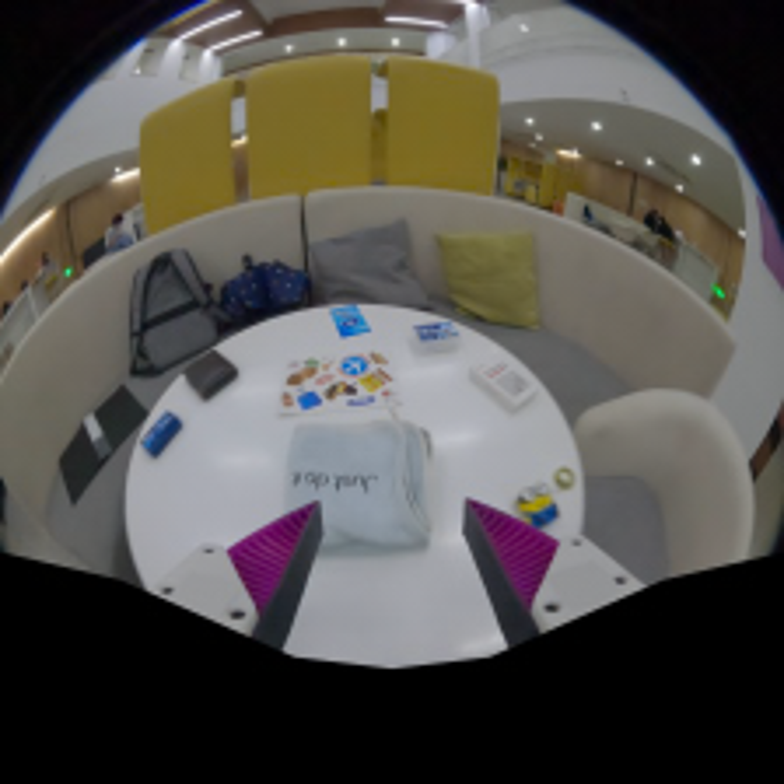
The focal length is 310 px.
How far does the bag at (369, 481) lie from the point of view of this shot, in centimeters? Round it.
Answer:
About 41 cm
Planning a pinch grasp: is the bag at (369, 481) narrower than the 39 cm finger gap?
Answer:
Yes
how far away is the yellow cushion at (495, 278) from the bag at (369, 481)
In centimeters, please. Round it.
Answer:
About 102 cm
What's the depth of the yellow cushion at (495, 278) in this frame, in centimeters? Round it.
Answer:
About 112 cm
